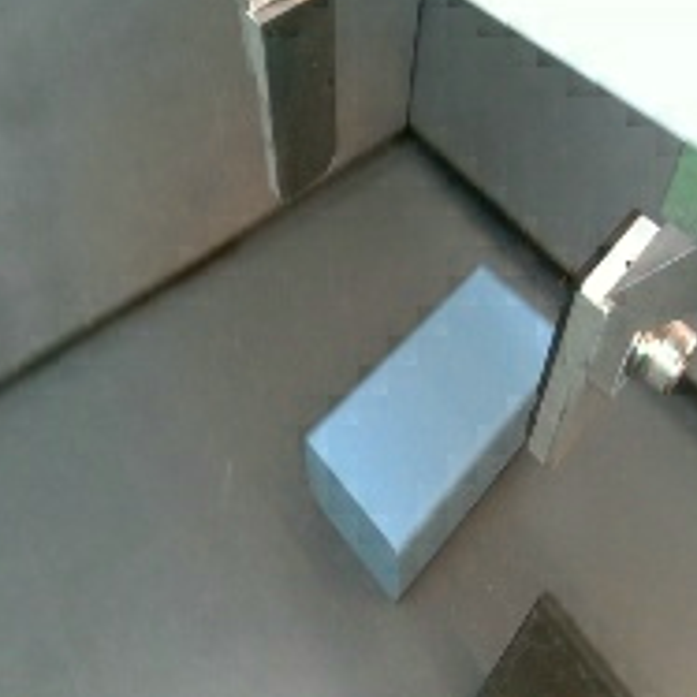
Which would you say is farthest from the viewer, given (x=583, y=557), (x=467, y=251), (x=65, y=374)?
(x=467, y=251)

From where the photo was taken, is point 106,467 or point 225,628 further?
point 106,467

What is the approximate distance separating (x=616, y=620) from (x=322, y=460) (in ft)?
0.383

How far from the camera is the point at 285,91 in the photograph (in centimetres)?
14.6

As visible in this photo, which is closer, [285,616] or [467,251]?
[285,616]

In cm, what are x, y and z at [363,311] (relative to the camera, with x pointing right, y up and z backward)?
(0.8, 1.3, -28.8)

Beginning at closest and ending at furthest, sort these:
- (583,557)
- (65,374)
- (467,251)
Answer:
(583,557), (65,374), (467,251)

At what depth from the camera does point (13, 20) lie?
266 millimetres

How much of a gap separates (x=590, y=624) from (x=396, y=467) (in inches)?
3.31

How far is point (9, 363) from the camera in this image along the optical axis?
26.6 cm

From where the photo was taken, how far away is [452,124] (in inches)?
13.06

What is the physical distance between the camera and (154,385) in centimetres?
26.9

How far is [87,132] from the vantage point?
0.912 ft

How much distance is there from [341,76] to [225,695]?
0.245 metres

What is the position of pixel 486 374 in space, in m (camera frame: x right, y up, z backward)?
(0.054, -0.008, -0.225)

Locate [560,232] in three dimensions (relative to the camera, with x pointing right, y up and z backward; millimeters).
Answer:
(106, 43, -288)

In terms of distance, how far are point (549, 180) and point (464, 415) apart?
0.128 metres

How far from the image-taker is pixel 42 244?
27.1 centimetres

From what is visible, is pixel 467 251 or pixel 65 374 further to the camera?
pixel 467 251

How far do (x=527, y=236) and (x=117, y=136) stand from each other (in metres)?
0.205

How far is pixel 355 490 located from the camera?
7.90 inches

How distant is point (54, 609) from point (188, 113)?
0.181 m

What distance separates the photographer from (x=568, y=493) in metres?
0.232
